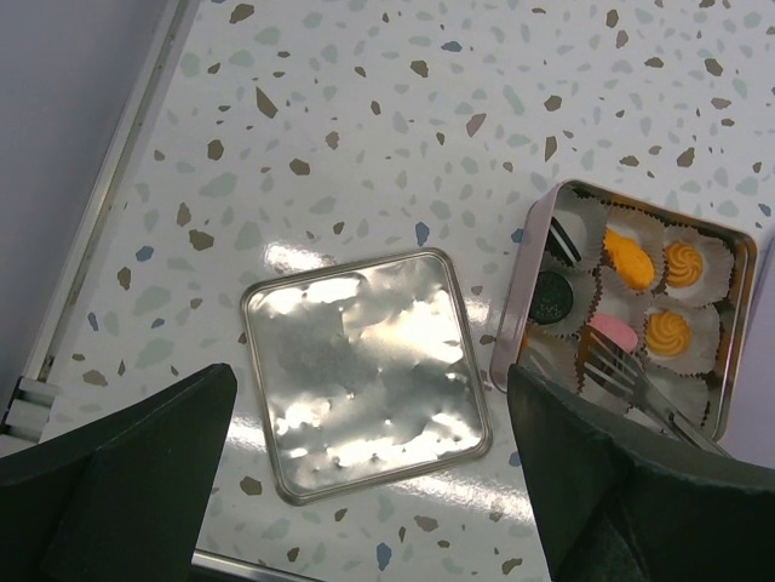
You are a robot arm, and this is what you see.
If a gradient fades the image to black at its top edge, which of the shiny lid at (365, 370) or the cookies at (629, 257) would be dimmed more?
the cookies
Would the shiny lid at (365, 370) have to move leftward in the image to sit directly above or below the cookies at (629, 257)?
no
In a top-bottom mirrored copy of this photo, which side shows the open square tin at (515, 315), left or right?
right
Which side edge of the image is the open square tin at (515, 315) close to, right or left?
right
If someone at the camera is told to take the rightmost of the two, which do they pick, the shiny lid at (365, 370) or the cookies at (629, 257)?
the cookies
